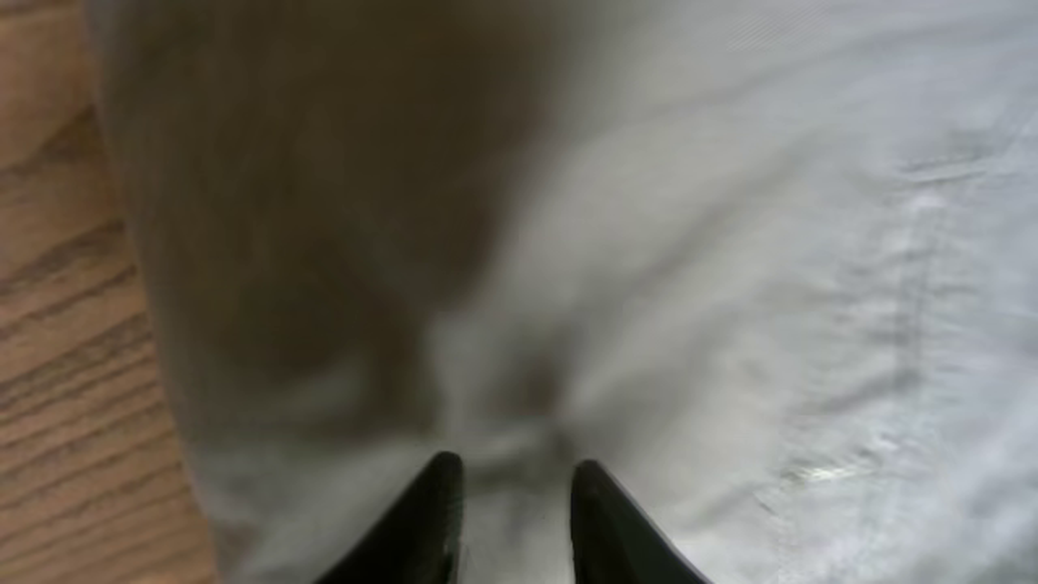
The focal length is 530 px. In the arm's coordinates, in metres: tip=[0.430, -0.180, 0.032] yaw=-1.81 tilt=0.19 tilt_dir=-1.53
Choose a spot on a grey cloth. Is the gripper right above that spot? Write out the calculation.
Grey cloth: at (549, 232)
Spot straight below the gripper: (493, 386)
Error right in the image ≈ 0.013 m
Error up in the image ≈ 0.036 m
Image right, in the arm's axes = (cos(yaw), sin(yaw)) = (cos(-1.81), sin(-1.81)) = (-0.237, -0.972)
Image up, in the arm's axes = (-sin(yaw), cos(yaw)) = (0.972, -0.237)
Move = error right · image right + error up · image up = 0.013 · (-0.237, -0.972) + 0.036 · (0.972, -0.237) = (0.032, -0.021) m
Target = tip + move = (0.430, -0.180) + (0.032, -0.021) = (0.462, -0.201) m
Length of the move = √(0.032² + (-0.021)²) = 0.038 m
Lined up (within 0.02 m)? 0.038 ≥ 0.02, so no
